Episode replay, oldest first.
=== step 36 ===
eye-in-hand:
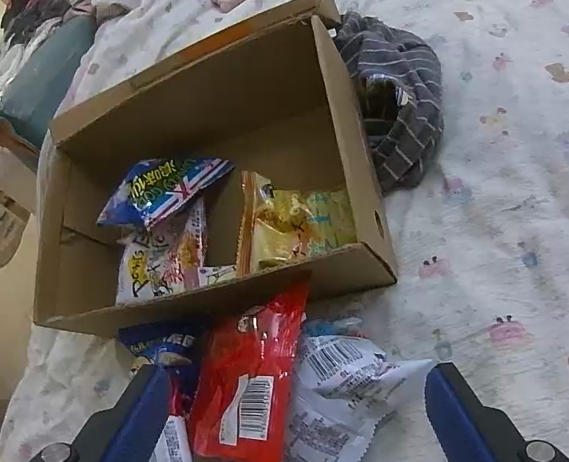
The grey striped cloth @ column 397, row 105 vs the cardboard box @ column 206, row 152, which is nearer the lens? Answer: the grey striped cloth
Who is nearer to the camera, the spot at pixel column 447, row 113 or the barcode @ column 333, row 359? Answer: the barcode @ column 333, row 359
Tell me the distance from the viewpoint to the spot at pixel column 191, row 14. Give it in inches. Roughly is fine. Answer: about 29 inches
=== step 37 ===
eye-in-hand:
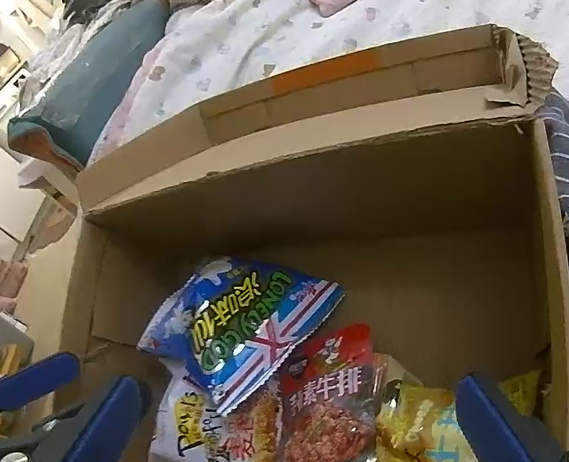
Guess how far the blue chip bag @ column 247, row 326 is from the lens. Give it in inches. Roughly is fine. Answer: about 9 inches
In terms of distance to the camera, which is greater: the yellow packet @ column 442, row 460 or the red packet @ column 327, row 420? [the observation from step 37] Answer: the red packet
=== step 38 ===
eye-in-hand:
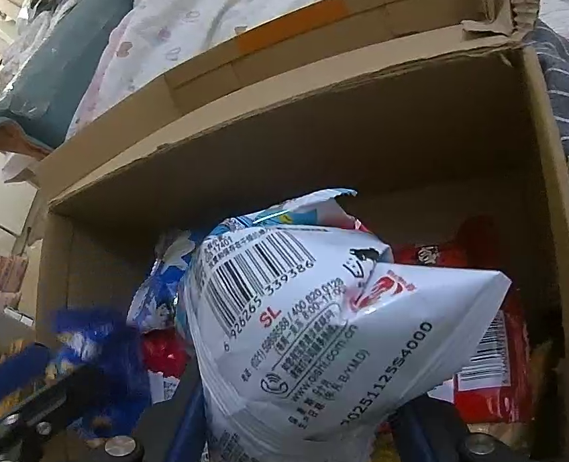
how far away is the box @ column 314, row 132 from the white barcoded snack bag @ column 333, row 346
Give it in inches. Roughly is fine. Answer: about 4 inches
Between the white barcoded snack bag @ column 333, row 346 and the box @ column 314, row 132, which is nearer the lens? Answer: the white barcoded snack bag
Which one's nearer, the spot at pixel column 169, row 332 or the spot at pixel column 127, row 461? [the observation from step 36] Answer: the spot at pixel column 127, row 461
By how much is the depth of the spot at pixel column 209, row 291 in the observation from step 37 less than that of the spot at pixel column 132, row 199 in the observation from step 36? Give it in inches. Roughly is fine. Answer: 4 inches
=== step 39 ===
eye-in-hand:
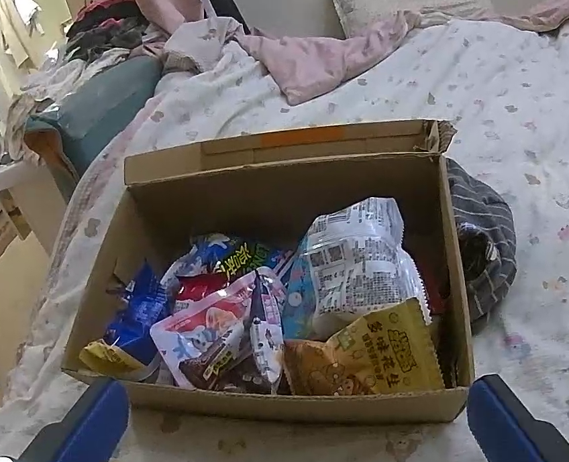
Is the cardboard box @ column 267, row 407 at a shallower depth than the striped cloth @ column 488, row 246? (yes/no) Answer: yes
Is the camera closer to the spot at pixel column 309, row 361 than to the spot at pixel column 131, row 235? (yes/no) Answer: yes
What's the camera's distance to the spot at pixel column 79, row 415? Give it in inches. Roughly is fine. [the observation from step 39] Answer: about 4 inches
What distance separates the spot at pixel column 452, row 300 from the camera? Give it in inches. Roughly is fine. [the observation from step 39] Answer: about 10 inches
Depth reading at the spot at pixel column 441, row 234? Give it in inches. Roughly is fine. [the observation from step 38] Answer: about 8 inches
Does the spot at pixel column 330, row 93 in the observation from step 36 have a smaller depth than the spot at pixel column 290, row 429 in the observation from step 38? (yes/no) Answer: no
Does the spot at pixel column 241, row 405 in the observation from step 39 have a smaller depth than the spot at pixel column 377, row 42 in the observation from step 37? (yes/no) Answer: yes
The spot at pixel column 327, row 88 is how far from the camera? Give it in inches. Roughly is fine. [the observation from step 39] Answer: about 34 inches
